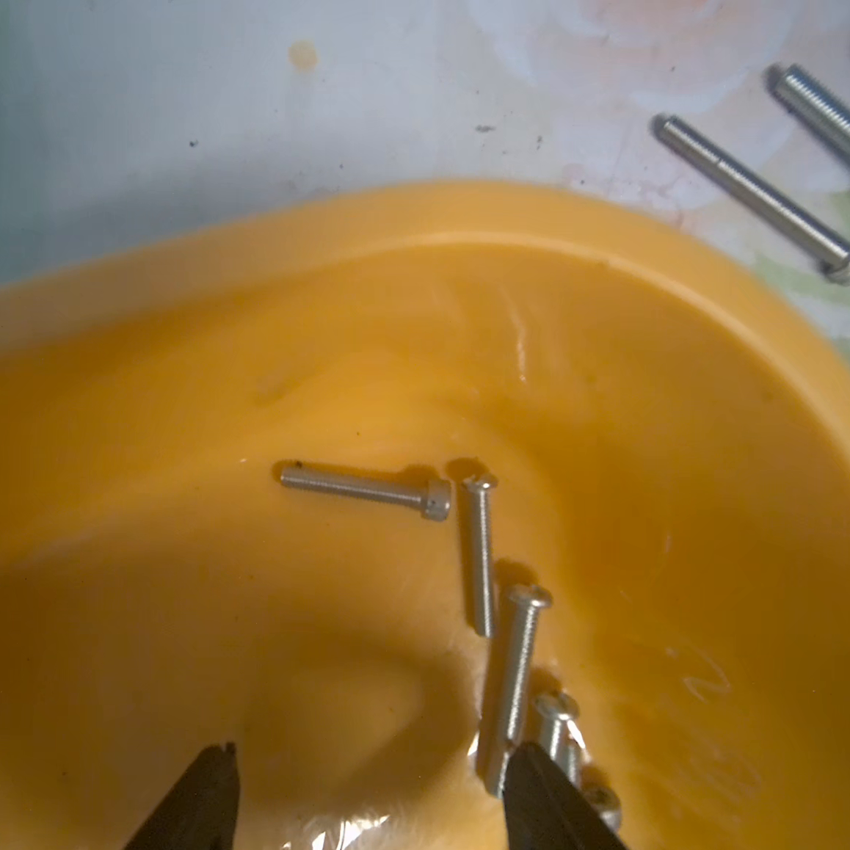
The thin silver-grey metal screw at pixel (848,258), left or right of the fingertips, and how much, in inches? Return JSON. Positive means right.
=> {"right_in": 4.3}
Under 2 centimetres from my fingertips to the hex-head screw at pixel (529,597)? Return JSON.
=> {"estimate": false}
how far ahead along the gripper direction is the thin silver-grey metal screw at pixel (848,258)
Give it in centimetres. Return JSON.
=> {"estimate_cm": 5.9}
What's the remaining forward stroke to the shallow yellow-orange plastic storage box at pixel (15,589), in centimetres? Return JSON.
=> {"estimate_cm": 1.7}
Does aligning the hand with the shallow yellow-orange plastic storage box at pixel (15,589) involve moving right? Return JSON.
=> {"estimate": false}
